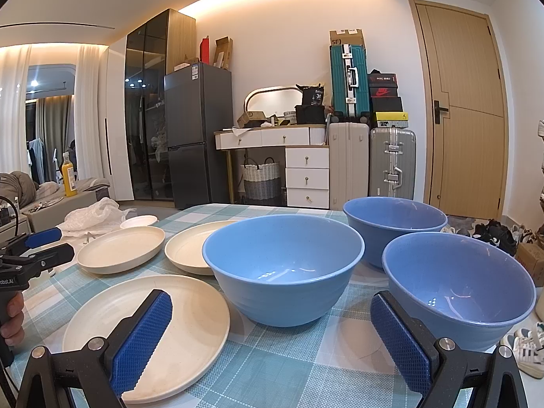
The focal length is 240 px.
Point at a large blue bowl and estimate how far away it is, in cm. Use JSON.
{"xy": [283, 268], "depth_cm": 34.6}
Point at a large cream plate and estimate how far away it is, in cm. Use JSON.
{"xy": [191, 344], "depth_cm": 22.3}
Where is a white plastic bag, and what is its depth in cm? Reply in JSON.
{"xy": [101, 218], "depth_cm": 85.5}
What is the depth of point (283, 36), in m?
2.047
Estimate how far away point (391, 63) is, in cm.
183.4
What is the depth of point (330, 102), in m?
2.053
